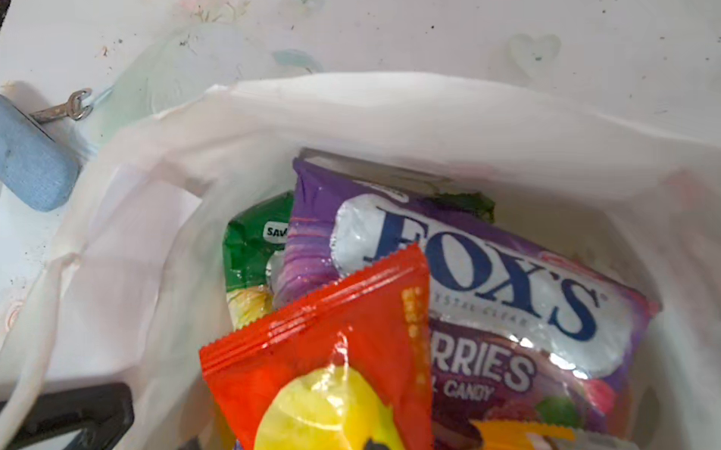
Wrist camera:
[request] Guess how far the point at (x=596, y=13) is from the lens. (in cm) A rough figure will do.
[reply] Roughly 39 centimetres.
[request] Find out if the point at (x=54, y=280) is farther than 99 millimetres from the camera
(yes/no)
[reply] Yes.
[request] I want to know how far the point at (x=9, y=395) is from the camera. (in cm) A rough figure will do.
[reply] Roughly 13 centimetres.
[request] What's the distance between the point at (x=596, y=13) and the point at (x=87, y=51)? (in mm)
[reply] Roughly 474 millimetres.
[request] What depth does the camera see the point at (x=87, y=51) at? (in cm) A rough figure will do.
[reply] Roughly 50 centimetres.
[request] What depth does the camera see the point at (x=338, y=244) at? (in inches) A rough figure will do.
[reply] Roughly 7 inches.
